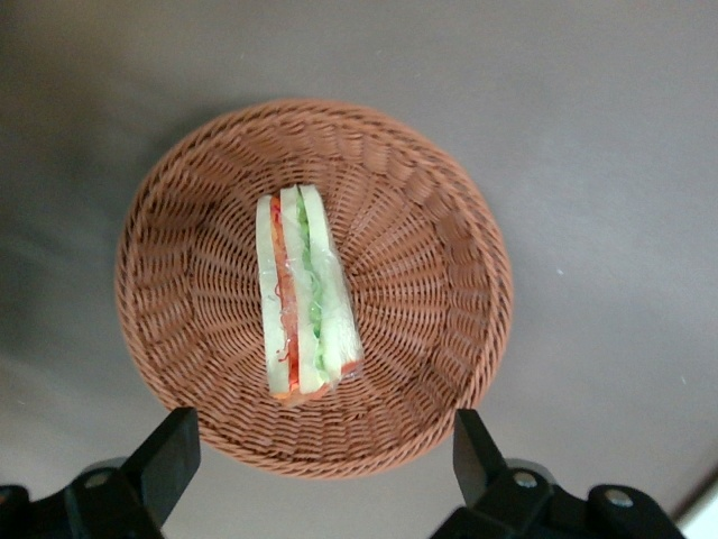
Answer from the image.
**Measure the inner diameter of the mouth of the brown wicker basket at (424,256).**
271 millimeters

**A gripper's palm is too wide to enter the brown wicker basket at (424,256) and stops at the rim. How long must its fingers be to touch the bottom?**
44 millimeters

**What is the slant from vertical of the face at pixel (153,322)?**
40 degrees

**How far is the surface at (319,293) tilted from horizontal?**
35 degrees

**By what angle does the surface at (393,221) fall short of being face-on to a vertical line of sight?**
6 degrees

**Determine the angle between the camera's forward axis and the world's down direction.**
15 degrees

